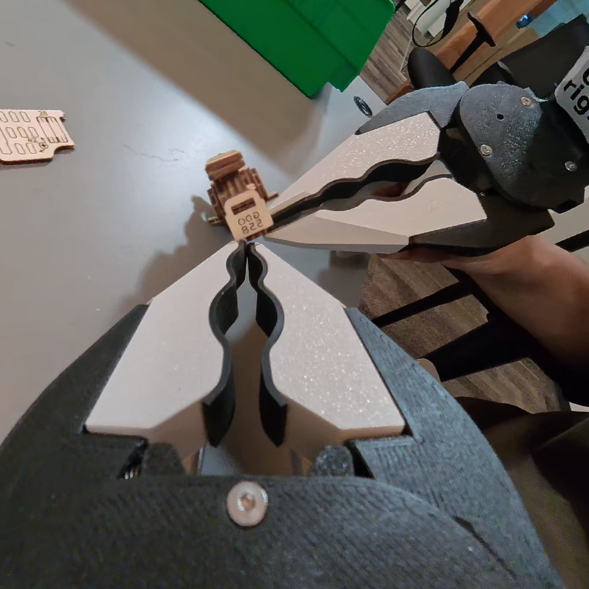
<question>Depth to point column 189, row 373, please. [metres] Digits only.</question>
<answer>0.074</answer>
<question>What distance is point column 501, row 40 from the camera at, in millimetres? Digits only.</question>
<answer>3177</answer>
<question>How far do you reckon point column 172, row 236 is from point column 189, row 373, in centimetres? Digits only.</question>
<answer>11.7</answer>
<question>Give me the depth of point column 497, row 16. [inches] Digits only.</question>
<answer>80.6</answer>
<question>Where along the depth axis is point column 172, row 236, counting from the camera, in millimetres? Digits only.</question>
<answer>171</answer>
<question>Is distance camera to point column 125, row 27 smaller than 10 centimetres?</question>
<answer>No</answer>
